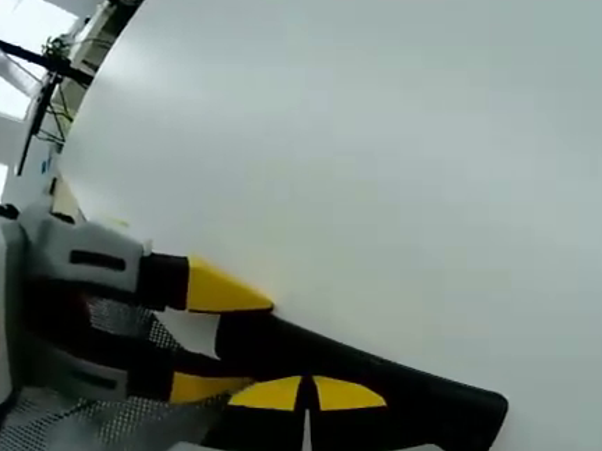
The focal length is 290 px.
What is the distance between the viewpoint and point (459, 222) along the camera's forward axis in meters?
0.125

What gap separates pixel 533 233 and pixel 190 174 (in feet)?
0.772

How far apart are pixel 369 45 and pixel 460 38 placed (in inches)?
2.40

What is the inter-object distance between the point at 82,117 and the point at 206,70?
46.9cm

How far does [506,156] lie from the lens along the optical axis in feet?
0.385

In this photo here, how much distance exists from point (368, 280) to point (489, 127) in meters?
0.103

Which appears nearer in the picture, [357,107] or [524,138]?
[524,138]

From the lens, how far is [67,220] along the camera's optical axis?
11.0cm

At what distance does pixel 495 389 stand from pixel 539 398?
1.05 inches

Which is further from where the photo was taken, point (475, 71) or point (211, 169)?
point (211, 169)

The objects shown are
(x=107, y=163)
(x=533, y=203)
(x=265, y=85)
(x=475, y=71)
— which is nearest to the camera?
(x=533, y=203)

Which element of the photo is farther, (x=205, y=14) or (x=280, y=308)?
(x=205, y=14)

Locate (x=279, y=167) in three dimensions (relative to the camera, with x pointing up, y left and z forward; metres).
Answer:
(0.036, 0.014, 0.182)

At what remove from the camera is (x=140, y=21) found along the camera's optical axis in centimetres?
46.5

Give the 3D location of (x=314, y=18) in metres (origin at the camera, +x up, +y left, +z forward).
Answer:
(0.170, -0.009, 0.197)

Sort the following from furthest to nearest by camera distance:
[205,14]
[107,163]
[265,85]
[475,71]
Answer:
[107,163], [205,14], [265,85], [475,71]

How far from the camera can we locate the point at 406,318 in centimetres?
12.9

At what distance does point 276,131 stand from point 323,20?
0.349 feet

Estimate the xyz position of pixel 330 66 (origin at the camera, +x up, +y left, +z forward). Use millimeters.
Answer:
(109, -19, 178)

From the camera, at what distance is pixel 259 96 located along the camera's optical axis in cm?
20.5

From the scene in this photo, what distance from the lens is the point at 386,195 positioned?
14.5 cm

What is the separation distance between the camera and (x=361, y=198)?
0.152 m

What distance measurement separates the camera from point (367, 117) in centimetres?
15.9
